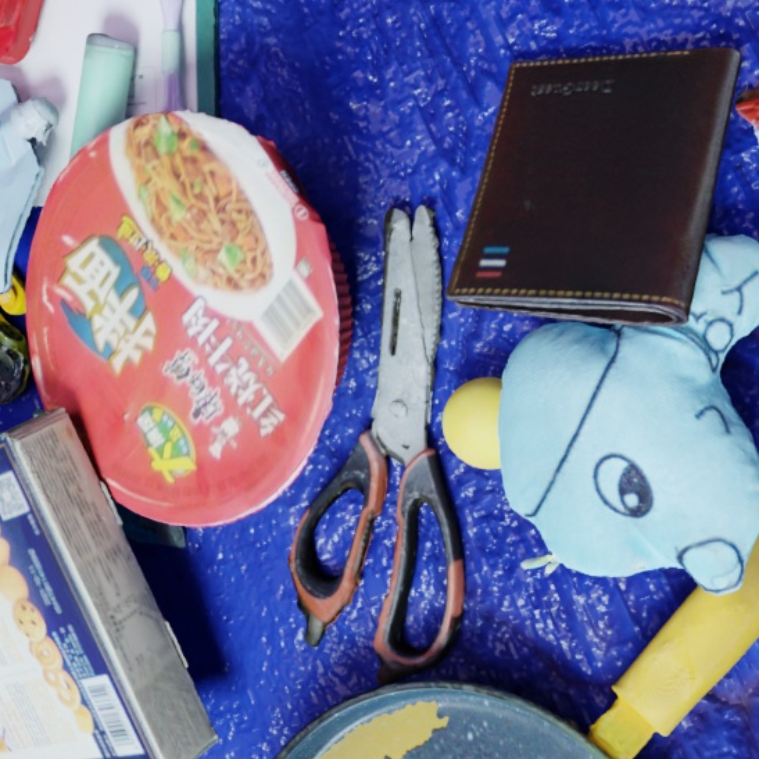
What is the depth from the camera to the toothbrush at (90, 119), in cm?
67.0
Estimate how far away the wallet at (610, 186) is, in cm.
51.7
